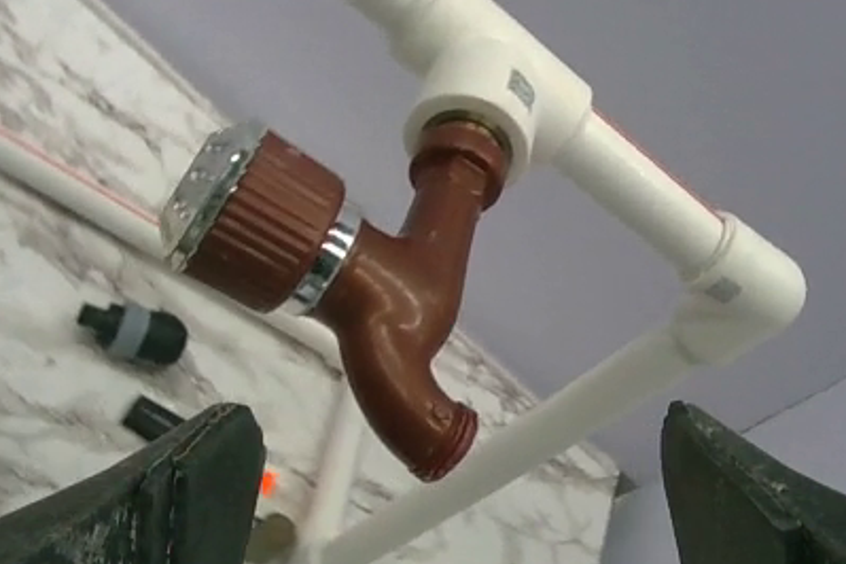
(1) To bring the white fitting at pixel <480, 79> to the brown faucet at pixel <263, 227>, is the motion to the right or to the left in the image? Answer in JSON.
Solution: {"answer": "left"}
(2) With respect to the picture, does the white fitting at pixel <480, 79> head down or up to reach the brown faucet at pixel <263, 227>? Answer in JSON.
Solution: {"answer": "down"}
